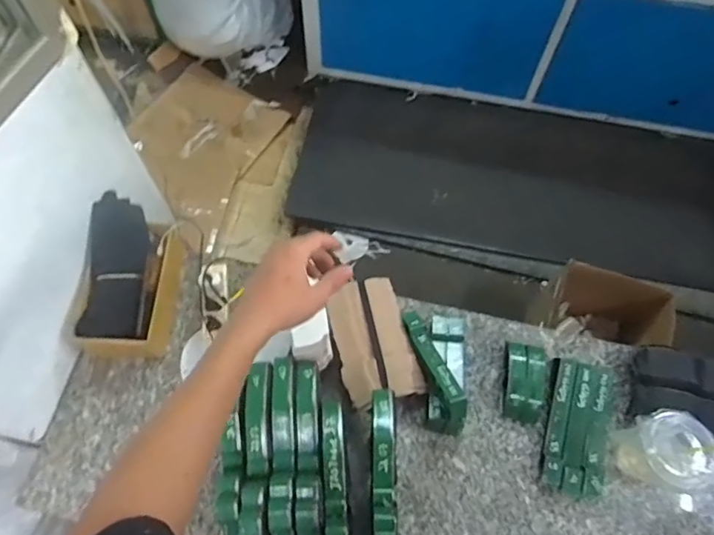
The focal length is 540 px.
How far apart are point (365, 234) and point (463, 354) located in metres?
0.965

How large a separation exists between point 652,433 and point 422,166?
1701 millimetres

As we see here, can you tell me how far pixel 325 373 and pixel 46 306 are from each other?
0.536 metres

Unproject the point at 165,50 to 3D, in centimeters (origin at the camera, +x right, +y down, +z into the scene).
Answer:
(-79.1, -89.6, 219.5)

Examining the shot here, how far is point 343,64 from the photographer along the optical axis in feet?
7.498

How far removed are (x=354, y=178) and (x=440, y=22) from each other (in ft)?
2.488

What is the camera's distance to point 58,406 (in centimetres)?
104.6

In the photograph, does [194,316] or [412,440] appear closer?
[412,440]

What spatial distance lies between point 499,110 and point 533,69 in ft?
0.751

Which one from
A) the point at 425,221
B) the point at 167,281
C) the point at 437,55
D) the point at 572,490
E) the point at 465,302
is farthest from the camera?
the point at 425,221

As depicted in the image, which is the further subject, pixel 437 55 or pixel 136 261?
pixel 437 55

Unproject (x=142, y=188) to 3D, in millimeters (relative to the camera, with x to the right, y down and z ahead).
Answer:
(-479, -176, 1185)

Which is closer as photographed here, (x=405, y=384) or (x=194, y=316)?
(x=405, y=384)

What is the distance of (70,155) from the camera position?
3.177ft

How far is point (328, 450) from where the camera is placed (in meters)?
0.855

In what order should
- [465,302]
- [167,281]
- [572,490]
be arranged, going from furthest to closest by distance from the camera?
[465,302]
[167,281]
[572,490]

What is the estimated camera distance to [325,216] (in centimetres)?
252.2

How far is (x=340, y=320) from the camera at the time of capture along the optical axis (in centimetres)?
105.7

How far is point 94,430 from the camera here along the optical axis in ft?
3.370

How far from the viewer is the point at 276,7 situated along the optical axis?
236.0 centimetres

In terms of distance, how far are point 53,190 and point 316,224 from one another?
115.9 centimetres

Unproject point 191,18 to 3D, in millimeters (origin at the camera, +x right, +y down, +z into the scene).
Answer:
(-639, -963, 2054)

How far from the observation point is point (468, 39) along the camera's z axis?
2.047 metres
